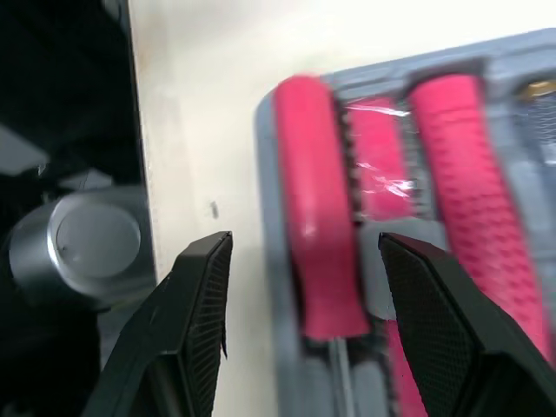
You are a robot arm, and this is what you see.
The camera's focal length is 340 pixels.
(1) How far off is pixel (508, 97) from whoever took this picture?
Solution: 11.7cm
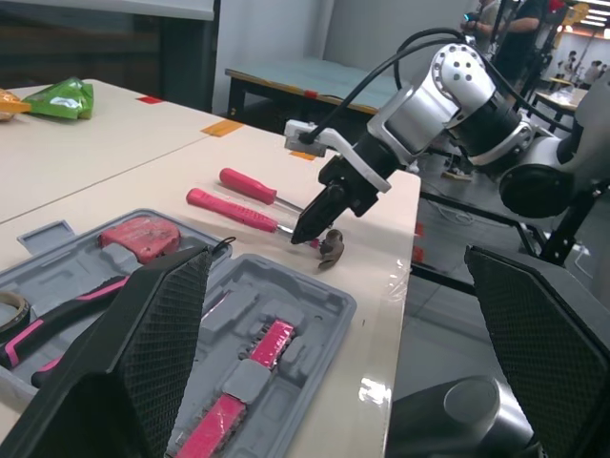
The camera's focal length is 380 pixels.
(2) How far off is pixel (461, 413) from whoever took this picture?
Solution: 37.1cm
